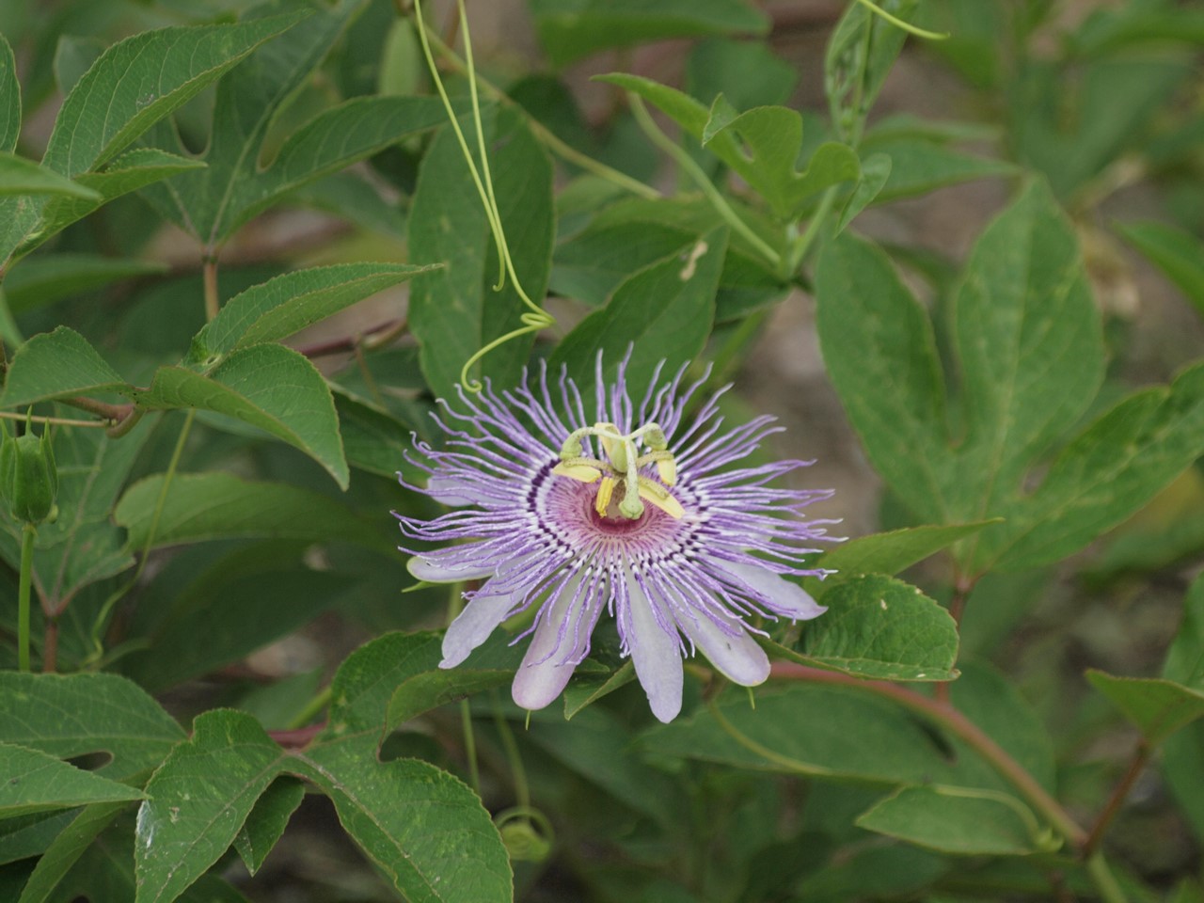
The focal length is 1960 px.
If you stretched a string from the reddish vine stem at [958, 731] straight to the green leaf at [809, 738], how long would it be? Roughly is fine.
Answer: 3 cm
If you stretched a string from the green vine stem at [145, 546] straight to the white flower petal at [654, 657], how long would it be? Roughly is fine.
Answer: 9 cm
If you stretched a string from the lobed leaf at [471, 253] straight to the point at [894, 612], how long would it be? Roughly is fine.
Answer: 9 cm
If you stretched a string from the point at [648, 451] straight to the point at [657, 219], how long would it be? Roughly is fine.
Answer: 6 cm
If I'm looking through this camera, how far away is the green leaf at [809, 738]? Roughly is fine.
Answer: 33 cm
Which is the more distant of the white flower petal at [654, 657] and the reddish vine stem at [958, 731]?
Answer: the reddish vine stem
